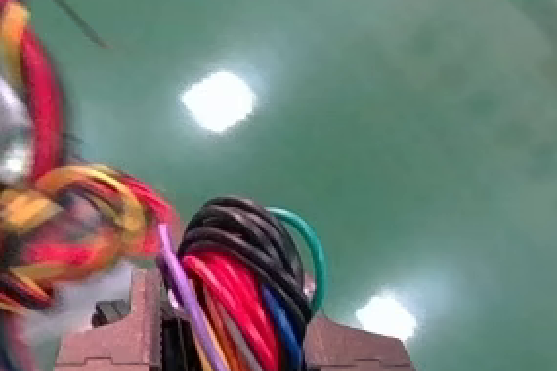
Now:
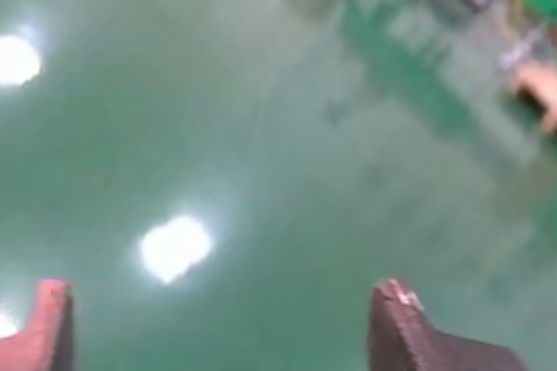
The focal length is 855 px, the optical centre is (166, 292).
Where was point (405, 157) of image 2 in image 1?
[459, 12]
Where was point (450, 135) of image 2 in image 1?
out of view
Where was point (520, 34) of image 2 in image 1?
out of view
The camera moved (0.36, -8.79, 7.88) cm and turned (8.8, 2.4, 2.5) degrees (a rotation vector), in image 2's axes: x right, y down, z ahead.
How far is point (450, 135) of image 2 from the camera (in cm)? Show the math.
In image 1: out of view, so can't triangulate
Depth by eye ≈ 438.1 cm
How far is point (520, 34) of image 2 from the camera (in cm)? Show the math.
In image 1: out of view, so can't triangulate
Depth by eye ≈ 573.5 cm
